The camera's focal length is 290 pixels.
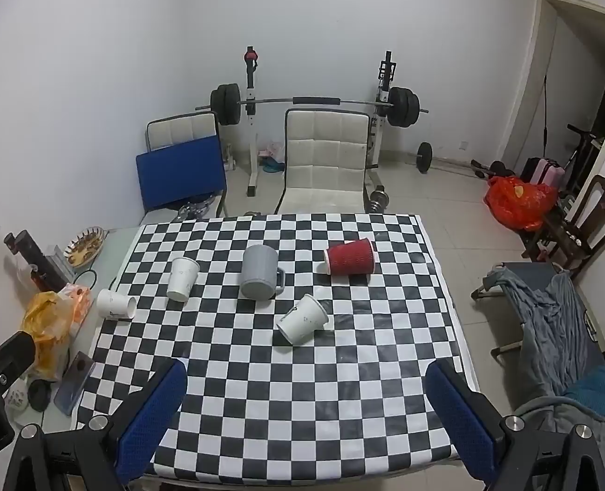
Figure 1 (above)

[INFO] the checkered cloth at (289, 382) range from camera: 0.54 meters
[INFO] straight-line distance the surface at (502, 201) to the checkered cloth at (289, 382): 2.52 meters
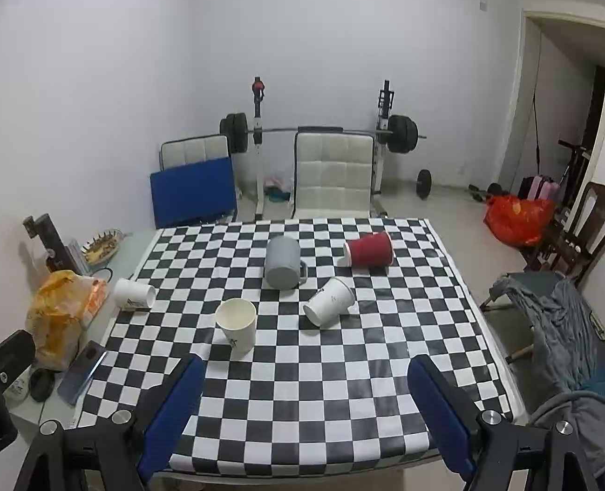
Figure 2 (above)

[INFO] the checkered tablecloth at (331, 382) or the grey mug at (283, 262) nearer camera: the checkered tablecloth
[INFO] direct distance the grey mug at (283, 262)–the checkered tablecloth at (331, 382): 0.29 meters
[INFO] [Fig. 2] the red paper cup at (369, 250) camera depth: 0.72 meters
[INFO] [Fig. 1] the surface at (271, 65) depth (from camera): 2.04 meters
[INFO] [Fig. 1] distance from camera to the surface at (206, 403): 0.50 meters
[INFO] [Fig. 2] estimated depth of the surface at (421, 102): 2.37 meters
